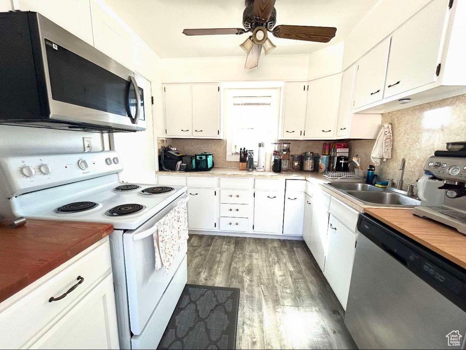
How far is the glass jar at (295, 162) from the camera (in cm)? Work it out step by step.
Edges: (295, 154), (295, 171)
Actual span: about 25.0 cm
Apparent span = 171 - 154 = 17 px
Focal length: about 190 px
Distance from the camera = focal length * actual span / apparent span = 190 * 25.0 / 17 = 279.4 cm
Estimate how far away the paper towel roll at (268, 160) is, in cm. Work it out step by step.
Edges: (268, 152), (268, 171)
Actual span: about 28.2 cm
Apparent span = 171 - 152 = 19 px
Distance from the camera = focal length * actual span / apparent span = 190 * 28.2 / 19 = 282.0 cm
